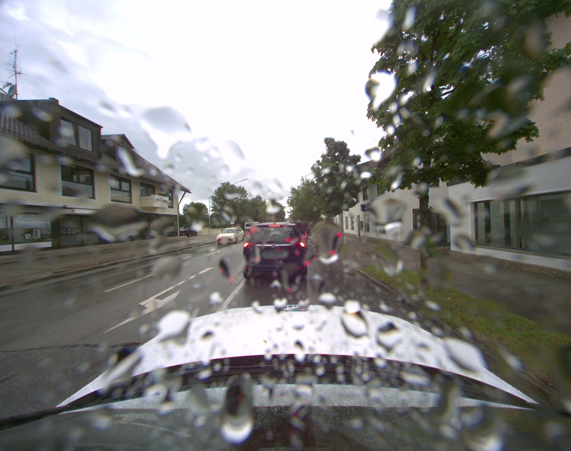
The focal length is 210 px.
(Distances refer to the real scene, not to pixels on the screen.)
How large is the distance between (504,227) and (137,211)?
28.1m

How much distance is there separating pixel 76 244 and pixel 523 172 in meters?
22.6

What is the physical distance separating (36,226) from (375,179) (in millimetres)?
18234

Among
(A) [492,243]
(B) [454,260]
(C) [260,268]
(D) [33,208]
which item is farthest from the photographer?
(D) [33,208]

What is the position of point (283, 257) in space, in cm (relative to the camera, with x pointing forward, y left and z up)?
(544, 16, -84)

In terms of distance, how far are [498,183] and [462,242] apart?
8.15 feet

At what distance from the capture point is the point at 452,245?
8.61m

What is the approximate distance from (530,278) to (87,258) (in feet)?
56.1

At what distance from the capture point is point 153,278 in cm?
645

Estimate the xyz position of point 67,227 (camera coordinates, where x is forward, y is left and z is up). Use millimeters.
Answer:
(13849, 14383, -181)

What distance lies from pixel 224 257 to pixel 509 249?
34.3 ft

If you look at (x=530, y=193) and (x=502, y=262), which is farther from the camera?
(x=502, y=262)

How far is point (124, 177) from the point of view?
1858cm

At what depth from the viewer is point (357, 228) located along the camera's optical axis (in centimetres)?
2260

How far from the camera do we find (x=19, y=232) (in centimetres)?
1307

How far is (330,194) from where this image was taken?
15653 mm

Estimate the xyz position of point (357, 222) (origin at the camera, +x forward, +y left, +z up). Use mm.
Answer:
(22586, -7206, 139)

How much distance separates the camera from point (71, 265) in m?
9.48

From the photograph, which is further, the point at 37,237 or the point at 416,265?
the point at 37,237

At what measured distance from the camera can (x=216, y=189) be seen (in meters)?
45.4

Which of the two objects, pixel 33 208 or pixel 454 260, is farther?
pixel 33 208

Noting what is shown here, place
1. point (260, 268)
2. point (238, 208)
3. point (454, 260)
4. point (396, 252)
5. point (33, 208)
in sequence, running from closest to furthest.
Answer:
point (260, 268), point (454, 260), point (396, 252), point (33, 208), point (238, 208)

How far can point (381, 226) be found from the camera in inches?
657
